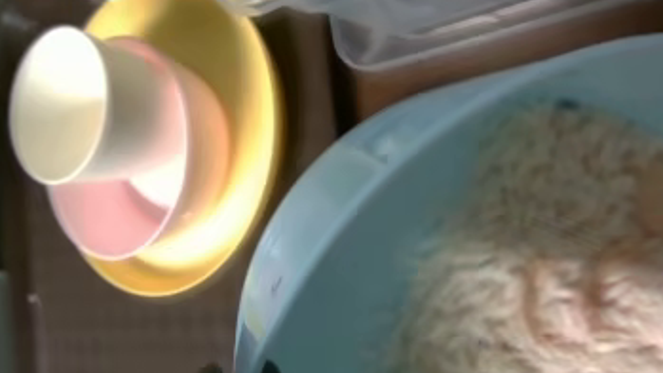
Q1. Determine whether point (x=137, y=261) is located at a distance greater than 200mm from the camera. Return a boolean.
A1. True

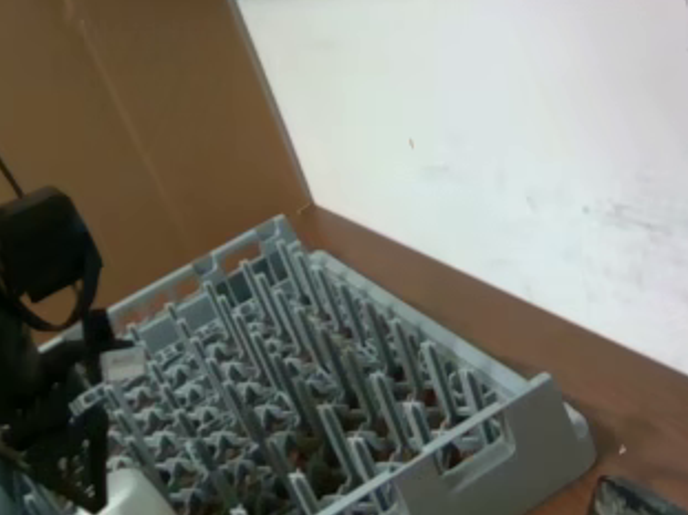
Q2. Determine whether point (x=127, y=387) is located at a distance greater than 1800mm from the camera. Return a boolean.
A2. False

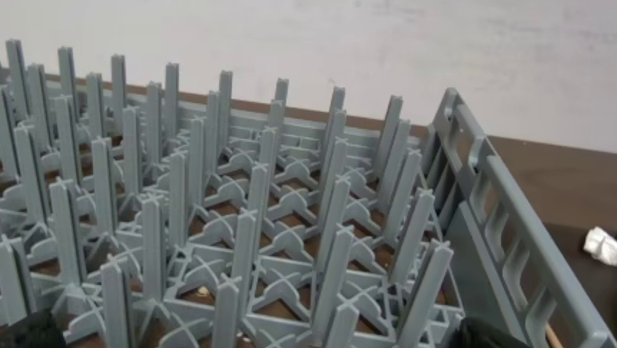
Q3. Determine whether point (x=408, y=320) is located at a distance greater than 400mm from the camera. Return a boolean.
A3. False

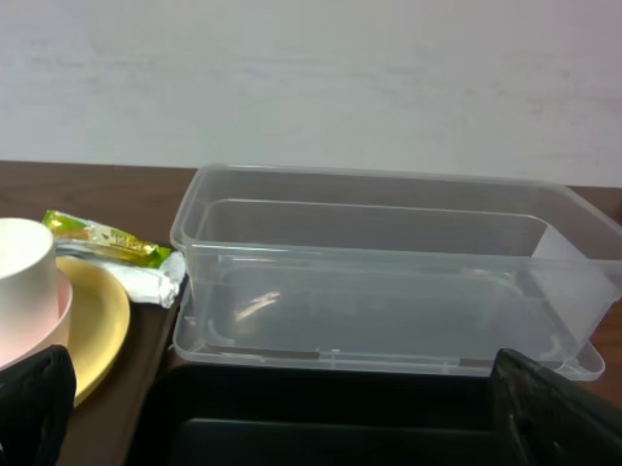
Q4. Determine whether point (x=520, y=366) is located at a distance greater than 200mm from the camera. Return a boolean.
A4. False

